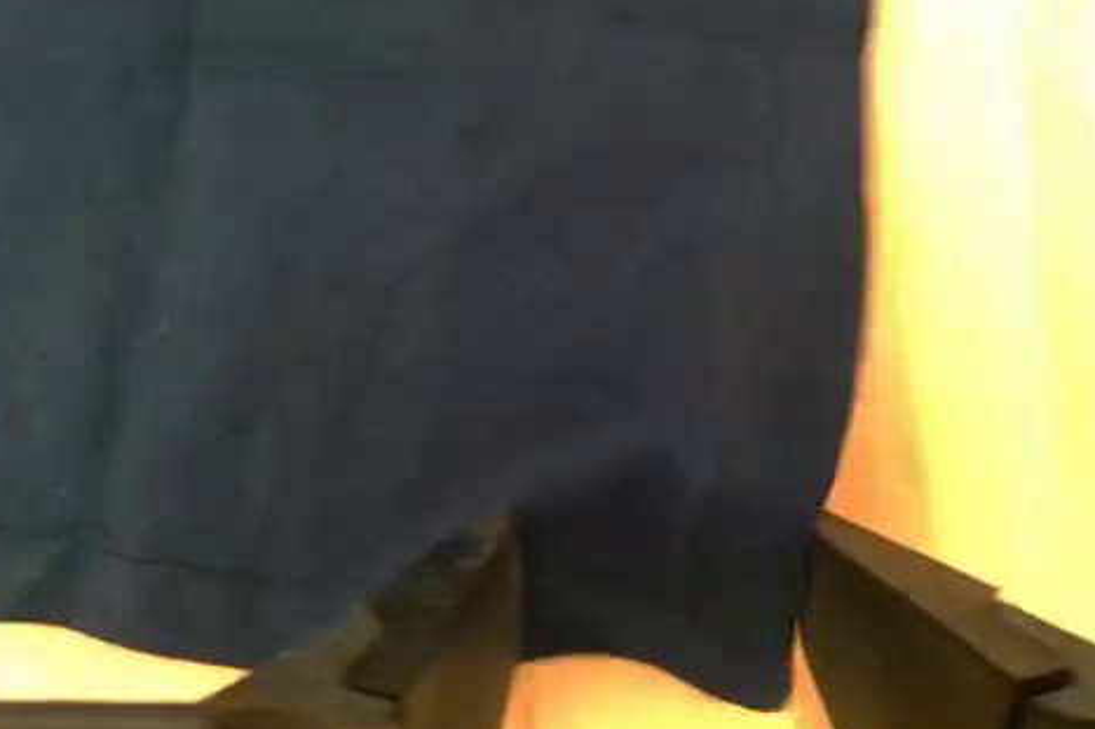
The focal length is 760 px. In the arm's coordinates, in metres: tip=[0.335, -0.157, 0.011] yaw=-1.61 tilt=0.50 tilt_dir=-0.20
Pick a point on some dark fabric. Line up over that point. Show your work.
Dark fabric: pixel (324, 273)
Going straight down, the gripper lands at: (638, 552)
Gap right in the picture: about -0.051 m
Gap up in the picture: about 0.045 m
Picture right, in the arm's axes = (cos(yaw), sin(yaw)) = (cos(-1.61), sin(-1.61)) = (-0.039, -0.999)
Picture up, in the arm's axes = (-sin(yaw), cos(yaw)) = (0.999, -0.039)
Move = gap right * picture right + gap up * picture up = -0.051 * (-0.039, -0.999) + 0.045 * (0.999, -0.039) = (0.047, 0.049) m
New position = tip + move = (0.335, -0.157) + (0.047, 0.049) = (0.382, -0.108) m
Length of the move = sqrt(0.047^2 + 0.049^2) = 0.068 m
Lined up already (within 0.02 m)? 0.068 >= 0.02, so no
